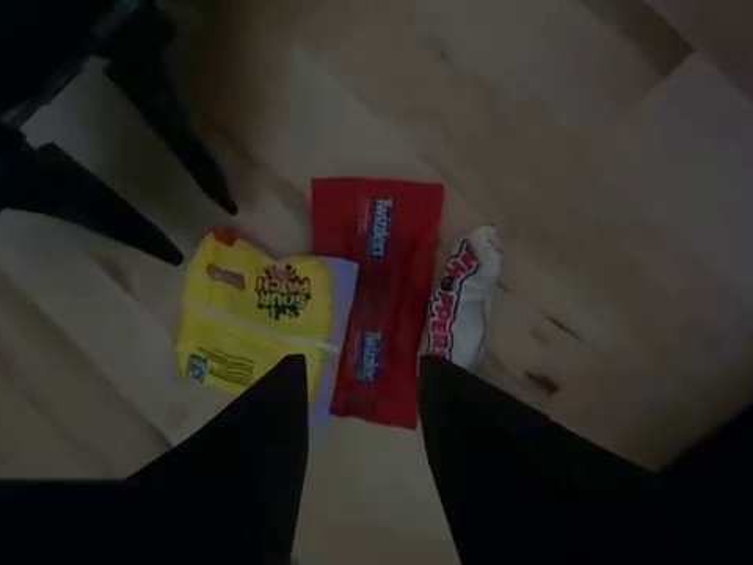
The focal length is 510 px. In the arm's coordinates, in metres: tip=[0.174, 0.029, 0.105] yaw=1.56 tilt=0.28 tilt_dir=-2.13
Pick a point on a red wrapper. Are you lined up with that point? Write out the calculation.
Red wrapper: at (375, 217)
Going straight down, the gripper lands at: (407, 276)
Offset right in the image ≈ -0.014 m
Offset up in the image ≈ 0.024 m
Image right, in the arm's axes = (cos(yaw), sin(yaw)) = (cos(1.56), sin(1.56)) = (0.011, 1.000)
Image up, in the arm's axes = (-sin(yaw), cos(yaw)) = (-1.000, 0.011)
Move = offset right × image right + offset up × image up = -0.014 × (0.011, 1.000) + 0.024 × (-1.000, 0.011) = (-0.024, -0.014) m
Target = tip + move = (0.174, 0.029) + (-0.024, -0.014) = (0.150, 0.015) m
Distance to move = √((-0.024)² + (-0.014)²) = 0.028 m
Lined up (within 0.02 m)? 0.028 ≥ 0.02, so no
